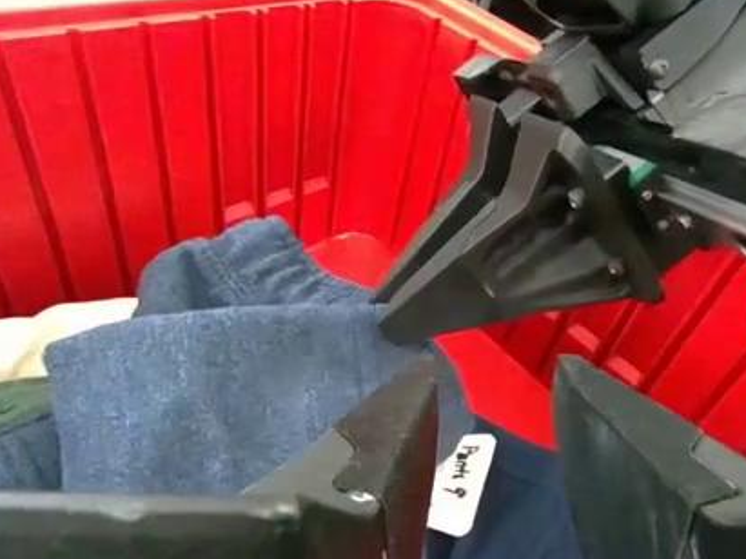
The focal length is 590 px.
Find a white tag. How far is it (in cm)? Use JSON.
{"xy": [465, 478], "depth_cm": 21.9}
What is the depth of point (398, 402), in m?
0.085
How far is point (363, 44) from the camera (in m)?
0.390
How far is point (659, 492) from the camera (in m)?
0.064
